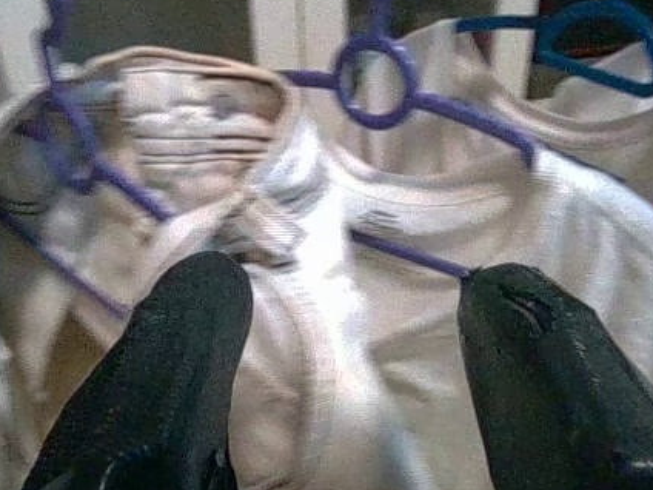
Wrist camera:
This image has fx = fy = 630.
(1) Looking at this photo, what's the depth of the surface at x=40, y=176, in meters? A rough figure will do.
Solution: around 0.26 m
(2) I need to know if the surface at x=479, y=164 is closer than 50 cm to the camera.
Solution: yes
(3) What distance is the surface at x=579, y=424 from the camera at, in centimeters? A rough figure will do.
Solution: around 7 cm
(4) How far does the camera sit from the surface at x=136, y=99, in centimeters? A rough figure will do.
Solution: around 24 cm
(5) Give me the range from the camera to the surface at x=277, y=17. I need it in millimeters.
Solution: around 783 mm
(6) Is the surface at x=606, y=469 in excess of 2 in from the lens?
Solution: yes
